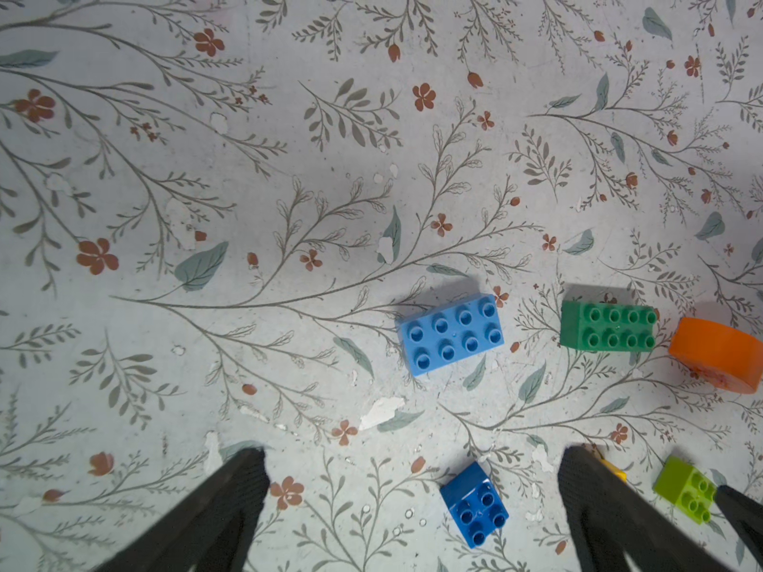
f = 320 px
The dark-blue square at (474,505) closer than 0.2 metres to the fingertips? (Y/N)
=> Y
